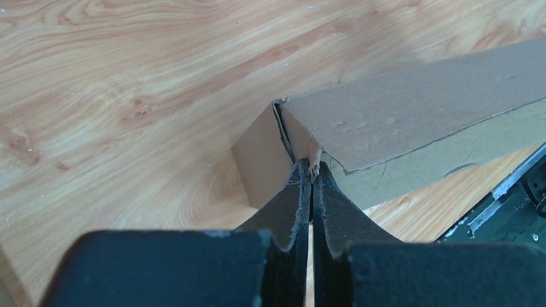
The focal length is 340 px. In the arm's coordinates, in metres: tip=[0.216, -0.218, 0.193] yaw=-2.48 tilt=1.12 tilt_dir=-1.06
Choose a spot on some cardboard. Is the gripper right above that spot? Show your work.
Cardboard: pixel (402, 126)
Where the gripper would land: (252, 184)
Gap right in the picture ≈ 0.041 m
Gap up in the picture ≈ 0.020 m
Picture right, in the arm's axes = (cos(yaw), sin(yaw)) = (cos(-2.48), sin(-2.48)) = (-0.789, -0.614)
Picture up, in the arm's axes = (-sin(yaw), cos(yaw)) = (0.614, -0.789)
Move = gap right × picture right + gap up × picture up = 0.041 × (-0.789, -0.614) + 0.020 × (0.614, -0.789) = (-0.020, -0.041) m
New position = tip + move = (0.216, -0.218) + (-0.020, -0.041) = (0.196, -0.259) m
Length of the move = √((-0.020)² + (-0.041)²) = 0.046 m
Lined up (within 0.02 m)? 0.046 ≥ 0.02, so no
